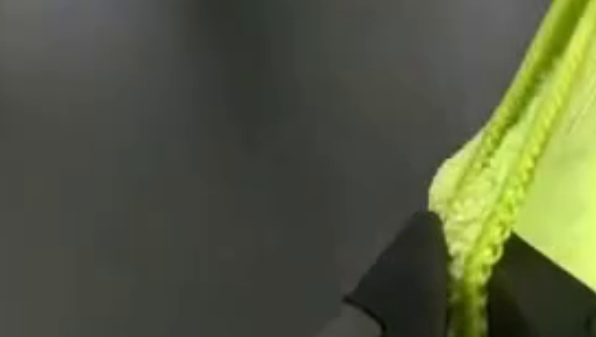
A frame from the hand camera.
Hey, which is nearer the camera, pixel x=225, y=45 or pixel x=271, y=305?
pixel x=271, y=305

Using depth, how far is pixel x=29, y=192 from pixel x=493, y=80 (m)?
0.152 m

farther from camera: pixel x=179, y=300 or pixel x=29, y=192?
pixel x=29, y=192

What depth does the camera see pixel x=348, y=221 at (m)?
0.205 m

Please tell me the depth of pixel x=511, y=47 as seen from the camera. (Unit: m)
0.221 m

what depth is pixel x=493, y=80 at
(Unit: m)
0.216 m

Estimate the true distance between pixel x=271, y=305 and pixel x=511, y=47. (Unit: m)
0.109 m

